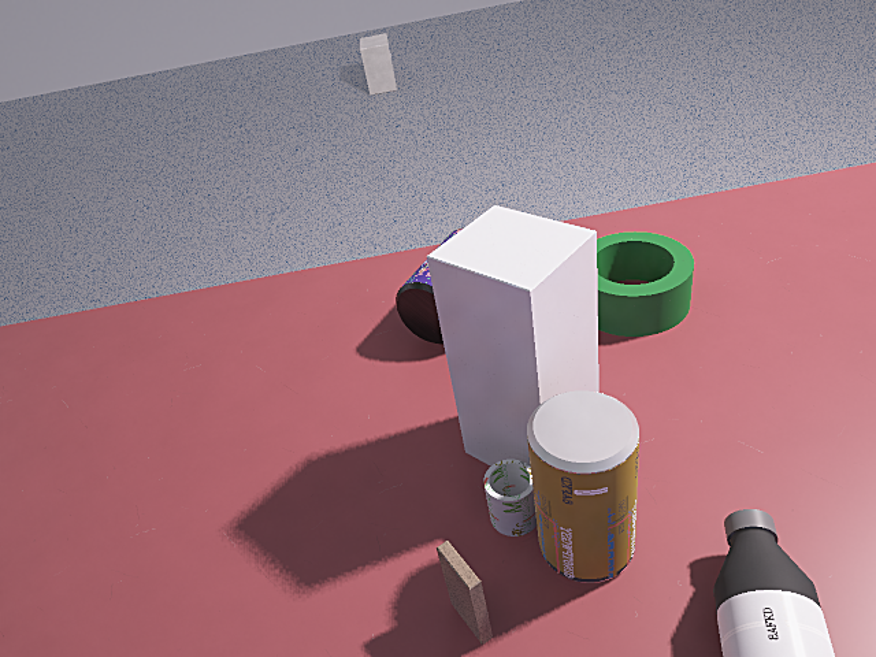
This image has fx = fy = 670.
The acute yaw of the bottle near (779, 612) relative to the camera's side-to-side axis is 80°.
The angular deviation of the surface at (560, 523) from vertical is 0°.
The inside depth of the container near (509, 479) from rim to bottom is 4 centimeters.
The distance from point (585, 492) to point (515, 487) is 12 centimeters.
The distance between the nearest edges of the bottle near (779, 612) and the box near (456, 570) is 13 centimeters.
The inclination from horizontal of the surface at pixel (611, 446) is 1°.
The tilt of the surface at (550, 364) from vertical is 0°.
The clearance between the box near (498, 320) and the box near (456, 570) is 10 centimeters.
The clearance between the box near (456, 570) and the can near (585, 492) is 6 centimeters.
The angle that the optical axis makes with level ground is 38°.
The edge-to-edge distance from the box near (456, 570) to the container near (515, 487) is 6 centimeters.
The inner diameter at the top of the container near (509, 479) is 3 centimeters.
